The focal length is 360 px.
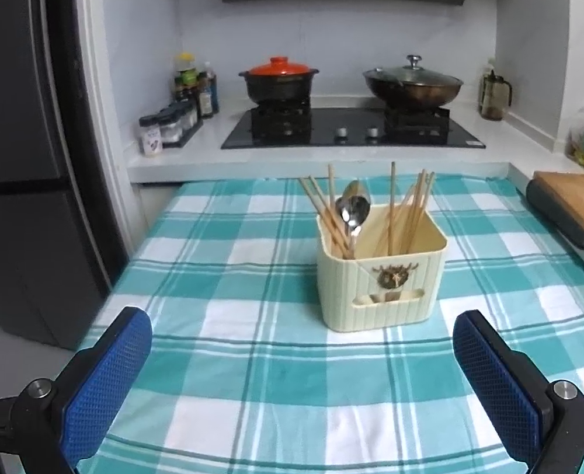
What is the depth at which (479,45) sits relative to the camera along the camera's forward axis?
44.16 inches

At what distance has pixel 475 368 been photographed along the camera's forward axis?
0.092 meters

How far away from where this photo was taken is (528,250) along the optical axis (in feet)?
1.908

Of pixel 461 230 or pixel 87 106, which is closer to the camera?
pixel 461 230

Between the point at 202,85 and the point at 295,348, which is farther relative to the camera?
the point at 202,85

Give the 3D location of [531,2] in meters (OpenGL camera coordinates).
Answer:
(0.789, 0.752, -0.795)

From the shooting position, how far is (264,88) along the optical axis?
0.984 m

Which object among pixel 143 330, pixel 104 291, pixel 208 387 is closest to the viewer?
pixel 143 330

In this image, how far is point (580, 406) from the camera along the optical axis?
0.057 meters

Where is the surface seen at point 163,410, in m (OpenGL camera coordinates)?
(-0.150, -0.206, -0.371)

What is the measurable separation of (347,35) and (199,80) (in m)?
0.566

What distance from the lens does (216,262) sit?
24.13 inches

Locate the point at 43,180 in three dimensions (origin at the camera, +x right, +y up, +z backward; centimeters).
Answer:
(-71.2, 14.6, -84.5)

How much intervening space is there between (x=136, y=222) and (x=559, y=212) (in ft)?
3.384

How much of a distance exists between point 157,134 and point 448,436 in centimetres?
91.7

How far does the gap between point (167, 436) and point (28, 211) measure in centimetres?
92.1

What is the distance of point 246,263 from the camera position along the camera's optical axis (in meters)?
0.609

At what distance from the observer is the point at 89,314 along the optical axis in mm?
1101

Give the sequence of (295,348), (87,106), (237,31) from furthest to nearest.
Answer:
(237,31) > (87,106) > (295,348)

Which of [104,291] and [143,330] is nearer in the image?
[143,330]

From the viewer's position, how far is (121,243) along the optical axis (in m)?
0.923

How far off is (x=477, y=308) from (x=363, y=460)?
0.951ft

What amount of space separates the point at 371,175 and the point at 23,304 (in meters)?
1.377
